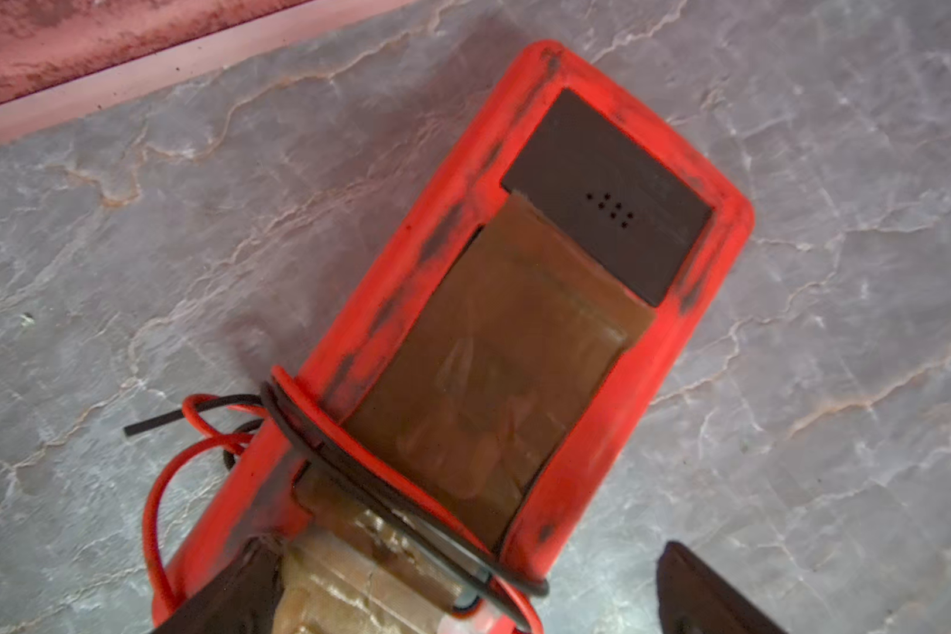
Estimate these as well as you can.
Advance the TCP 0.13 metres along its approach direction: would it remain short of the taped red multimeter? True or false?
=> false
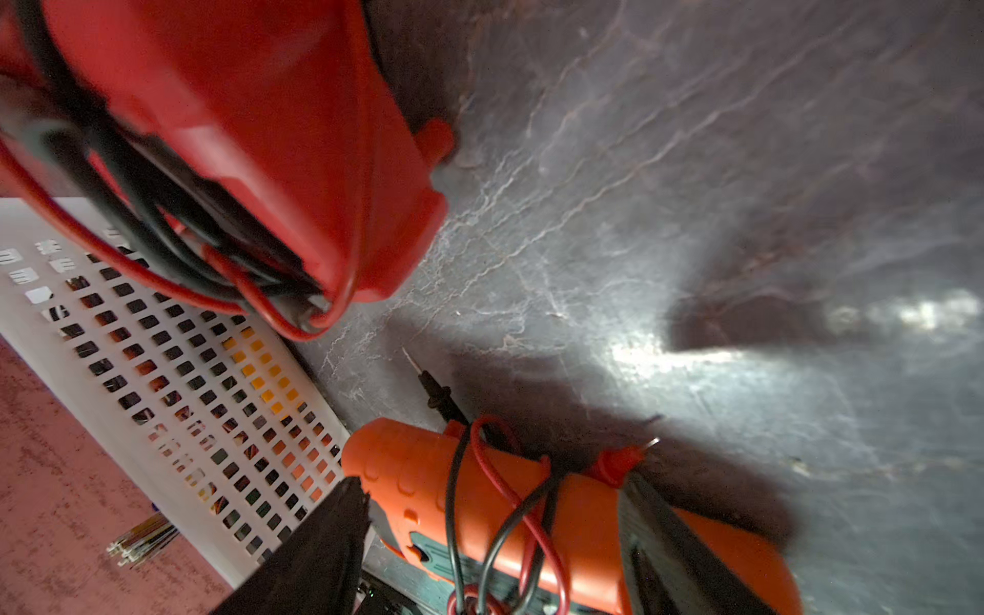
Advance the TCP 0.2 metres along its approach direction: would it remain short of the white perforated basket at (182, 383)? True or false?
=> false
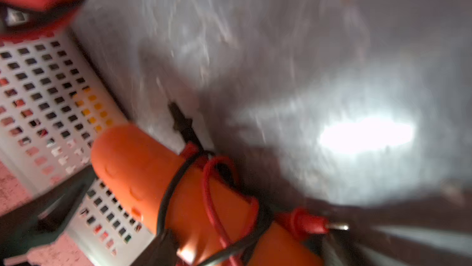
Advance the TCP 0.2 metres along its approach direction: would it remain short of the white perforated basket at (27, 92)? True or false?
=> false
